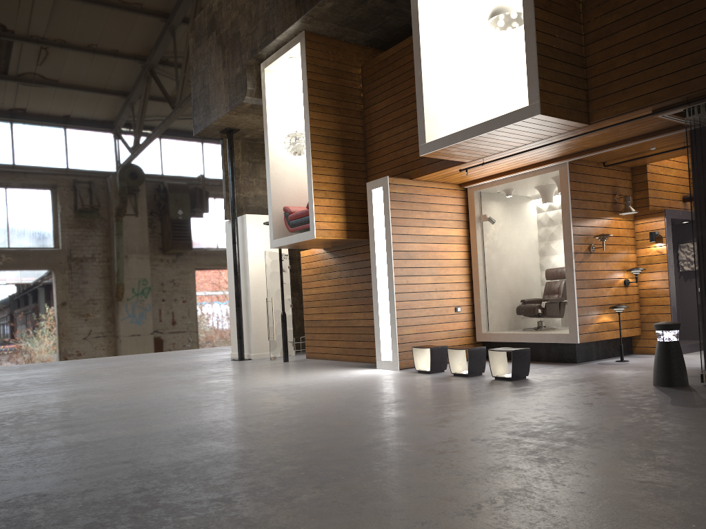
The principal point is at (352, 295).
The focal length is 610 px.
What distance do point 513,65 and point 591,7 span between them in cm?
198

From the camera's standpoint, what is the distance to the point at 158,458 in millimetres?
4551

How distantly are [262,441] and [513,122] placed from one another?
182 inches

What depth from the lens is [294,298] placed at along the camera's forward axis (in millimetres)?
14940

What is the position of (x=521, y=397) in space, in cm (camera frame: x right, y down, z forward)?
(176, 108, 638)

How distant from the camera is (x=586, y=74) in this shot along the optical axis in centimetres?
731

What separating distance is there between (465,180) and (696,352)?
466 cm

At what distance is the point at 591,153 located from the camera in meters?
8.55

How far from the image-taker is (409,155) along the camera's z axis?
9974mm

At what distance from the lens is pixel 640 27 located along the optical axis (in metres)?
6.75

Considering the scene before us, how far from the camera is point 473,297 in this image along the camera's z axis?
10.7 metres

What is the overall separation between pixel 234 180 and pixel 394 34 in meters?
4.81

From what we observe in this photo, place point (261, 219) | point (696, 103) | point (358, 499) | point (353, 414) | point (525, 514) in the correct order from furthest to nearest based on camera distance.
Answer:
1. point (261, 219)
2. point (696, 103)
3. point (353, 414)
4. point (358, 499)
5. point (525, 514)

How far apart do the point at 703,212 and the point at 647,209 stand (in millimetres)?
3434

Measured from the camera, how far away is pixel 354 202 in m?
10.7

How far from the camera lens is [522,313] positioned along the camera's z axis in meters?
10.6

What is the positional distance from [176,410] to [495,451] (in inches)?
154

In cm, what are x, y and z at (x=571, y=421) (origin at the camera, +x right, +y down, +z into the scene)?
(181, 105, 504)

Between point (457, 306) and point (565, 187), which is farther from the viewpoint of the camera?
point (457, 306)

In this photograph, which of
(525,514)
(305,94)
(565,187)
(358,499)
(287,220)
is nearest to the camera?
(525,514)

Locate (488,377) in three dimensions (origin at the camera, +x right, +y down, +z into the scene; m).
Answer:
(1.80, 1.10, 8.14)

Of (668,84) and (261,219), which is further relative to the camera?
(261,219)

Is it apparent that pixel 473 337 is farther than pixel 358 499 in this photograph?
Yes
